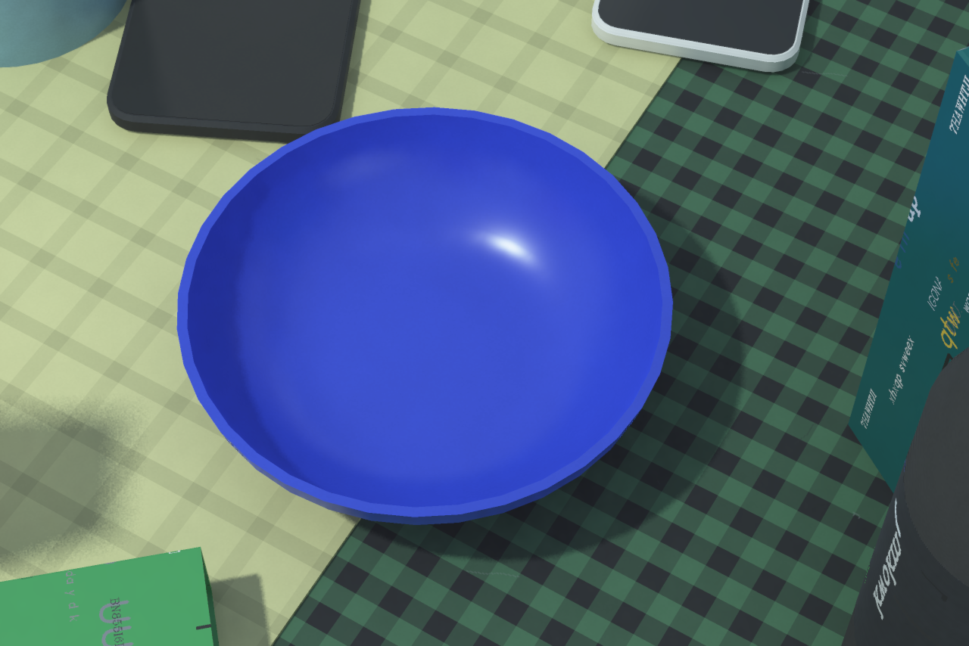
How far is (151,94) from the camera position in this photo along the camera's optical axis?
654mm

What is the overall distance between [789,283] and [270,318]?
163 mm

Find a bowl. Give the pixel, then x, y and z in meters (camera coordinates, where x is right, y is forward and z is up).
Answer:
(425, 315), at (-0.018, 0.610, 0.002)

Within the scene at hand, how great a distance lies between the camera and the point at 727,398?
599mm

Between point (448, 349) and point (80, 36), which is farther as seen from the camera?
point (80, 36)

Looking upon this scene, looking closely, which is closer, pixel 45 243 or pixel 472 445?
pixel 472 445

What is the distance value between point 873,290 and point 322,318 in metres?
0.17

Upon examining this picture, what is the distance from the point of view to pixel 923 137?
65.5 cm

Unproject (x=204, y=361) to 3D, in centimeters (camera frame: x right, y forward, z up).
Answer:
(-8.1, 57.1, -1.1)

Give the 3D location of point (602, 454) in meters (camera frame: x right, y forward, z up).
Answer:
(0.033, 0.549, -0.036)

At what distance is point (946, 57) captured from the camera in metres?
0.67

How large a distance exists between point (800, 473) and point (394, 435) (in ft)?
0.40

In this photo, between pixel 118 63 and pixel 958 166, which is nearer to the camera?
pixel 958 166

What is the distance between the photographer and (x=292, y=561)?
0.57m

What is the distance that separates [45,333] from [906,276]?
0.865 feet

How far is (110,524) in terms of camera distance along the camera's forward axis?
22.60 inches

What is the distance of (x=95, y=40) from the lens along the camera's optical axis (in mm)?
678

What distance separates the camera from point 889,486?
0.58 metres
